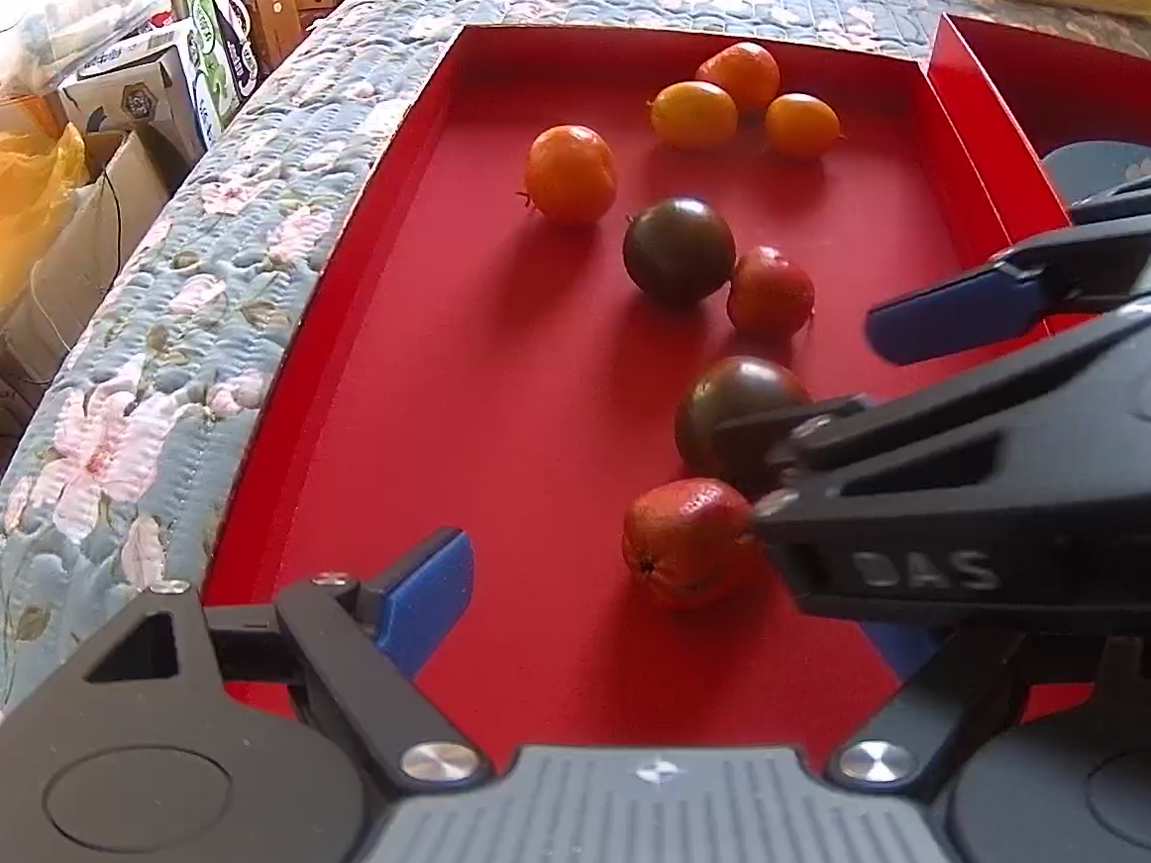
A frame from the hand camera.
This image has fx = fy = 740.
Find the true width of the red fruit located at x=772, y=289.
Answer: 29 mm
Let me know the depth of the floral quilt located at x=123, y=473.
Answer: 202 mm
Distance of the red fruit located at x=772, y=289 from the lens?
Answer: 241 mm
